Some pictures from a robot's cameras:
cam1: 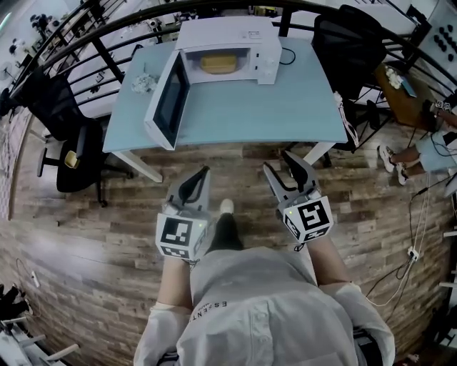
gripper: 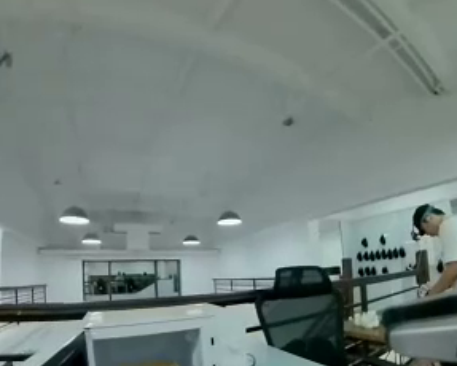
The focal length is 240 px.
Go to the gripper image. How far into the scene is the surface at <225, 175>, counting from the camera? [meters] 5.62
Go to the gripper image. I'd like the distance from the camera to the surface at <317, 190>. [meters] 4.45
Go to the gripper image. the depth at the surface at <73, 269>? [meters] 5.99
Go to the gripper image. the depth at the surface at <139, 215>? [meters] 6.74
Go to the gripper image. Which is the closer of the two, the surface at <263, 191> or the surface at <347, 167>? surface at <347, 167>
